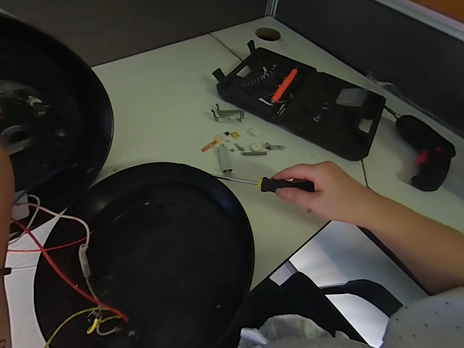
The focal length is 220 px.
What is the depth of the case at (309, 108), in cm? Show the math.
Edge pixels: (215, 69), (374, 136)
Real span ≈ 38.8 cm
Span in the image = sqrt((374 - 215)^2 + (136 - 69)^2) = 173 px
Depth = focal length * real span / span in the image = 220 * 38.8 / 173 = 49.3 cm
